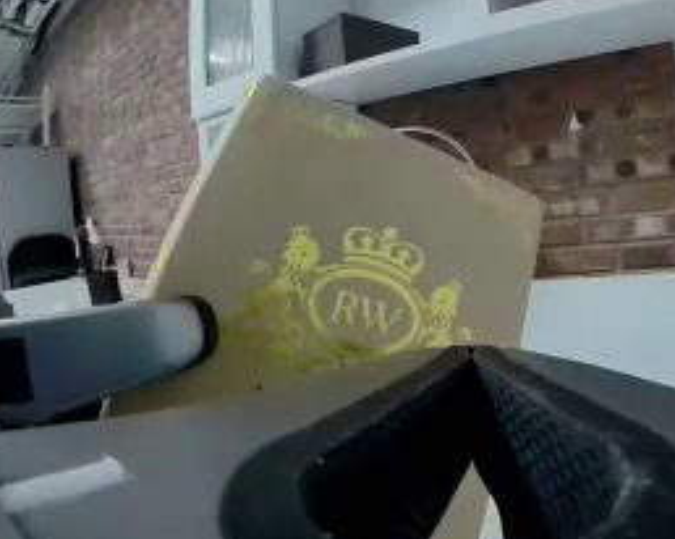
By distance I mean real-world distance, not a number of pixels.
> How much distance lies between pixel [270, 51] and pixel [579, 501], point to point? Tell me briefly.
I get 78.1 cm.
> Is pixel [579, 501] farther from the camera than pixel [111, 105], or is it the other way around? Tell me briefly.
The farther one is pixel [111, 105].
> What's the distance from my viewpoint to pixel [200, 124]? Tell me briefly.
Somewhere near 90.5 cm.
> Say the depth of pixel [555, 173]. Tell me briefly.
Approximately 69.3 cm.
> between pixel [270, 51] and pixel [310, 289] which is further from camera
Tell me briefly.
Pixel [270, 51] is farther.
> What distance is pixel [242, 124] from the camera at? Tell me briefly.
It's roughly 16.6 cm from the lens.
